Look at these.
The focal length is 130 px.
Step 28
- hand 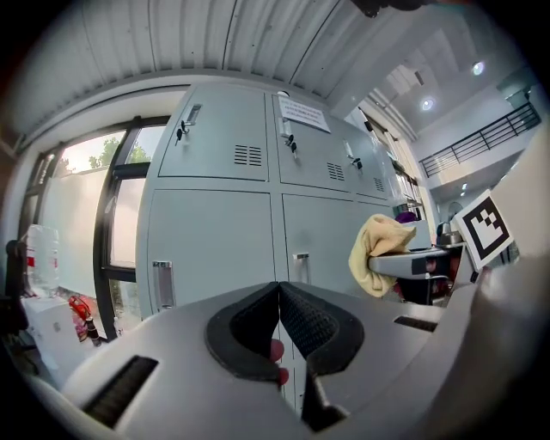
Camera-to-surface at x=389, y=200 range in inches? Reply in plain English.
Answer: Measured from the camera, the surface at x=389, y=200 is 20.0 in away.
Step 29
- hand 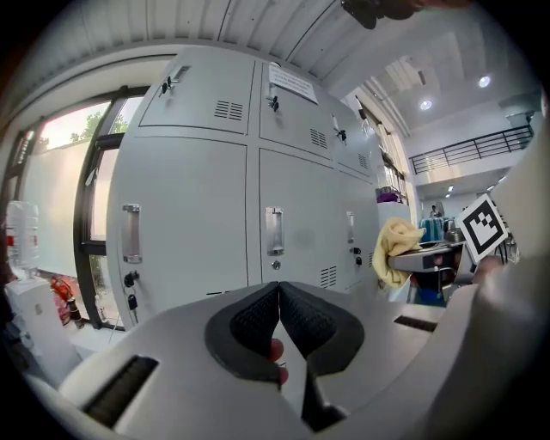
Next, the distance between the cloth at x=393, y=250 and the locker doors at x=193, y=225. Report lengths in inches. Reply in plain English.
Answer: Between the cloth at x=393, y=250 and the locker doors at x=193, y=225, the distance is 13.3 in.
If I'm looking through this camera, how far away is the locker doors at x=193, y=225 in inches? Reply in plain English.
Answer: The camera depth at the locker doors at x=193, y=225 is 8.4 in.
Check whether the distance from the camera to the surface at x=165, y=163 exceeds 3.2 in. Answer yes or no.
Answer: yes
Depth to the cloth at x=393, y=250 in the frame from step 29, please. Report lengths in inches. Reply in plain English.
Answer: The distance from the camera to the cloth at x=393, y=250 in the frame from step 29 is 6.2 in.
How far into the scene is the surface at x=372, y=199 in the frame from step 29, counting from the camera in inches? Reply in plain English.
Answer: Measured from the camera, the surface at x=372, y=199 in the frame from step 29 is 20.2 in away.
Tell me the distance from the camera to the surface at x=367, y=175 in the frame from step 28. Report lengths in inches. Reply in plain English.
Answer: The distance between the lens and the surface at x=367, y=175 in the frame from step 28 is 18.7 in.
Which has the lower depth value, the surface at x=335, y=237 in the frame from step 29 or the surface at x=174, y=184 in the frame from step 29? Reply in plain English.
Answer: Between the surface at x=335, y=237 in the frame from step 29 and the surface at x=174, y=184 in the frame from step 29, the one closer to the camera is the surface at x=174, y=184 in the frame from step 29.
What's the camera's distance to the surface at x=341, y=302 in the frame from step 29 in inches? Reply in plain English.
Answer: The depth of the surface at x=341, y=302 in the frame from step 29 is 2.8 in.
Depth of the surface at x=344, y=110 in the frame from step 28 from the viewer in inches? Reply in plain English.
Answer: By my estimate, the surface at x=344, y=110 in the frame from step 28 is 46.9 in from the camera.
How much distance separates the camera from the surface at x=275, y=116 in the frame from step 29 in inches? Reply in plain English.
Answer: The camera is separated from the surface at x=275, y=116 in the frame from step 29 by 12.3 in.
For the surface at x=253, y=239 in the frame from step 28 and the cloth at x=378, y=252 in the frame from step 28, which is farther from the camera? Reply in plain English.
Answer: When the surface at x=253, y=239 in the frame from step 28 and the cloth at x=378, y=252 in the frame from step 28 are compared by camera distance, the farther is the surface at x=253, y=239 in the frame from step 28.
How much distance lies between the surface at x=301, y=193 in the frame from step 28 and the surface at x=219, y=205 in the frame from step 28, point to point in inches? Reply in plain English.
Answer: A string stretched from the surface at x=301, y=193 in the frame from step 28 to the surface at x=219, y=205 in the frame from step 28 would measure 7.8 in.
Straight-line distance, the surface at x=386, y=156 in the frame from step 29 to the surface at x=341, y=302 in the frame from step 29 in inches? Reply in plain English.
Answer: The distance separating the surface at x=386, y=156 in the frame from step 29 and the surface at x=341, y=302 in the frame from step 29 is roughly 179.1 in.
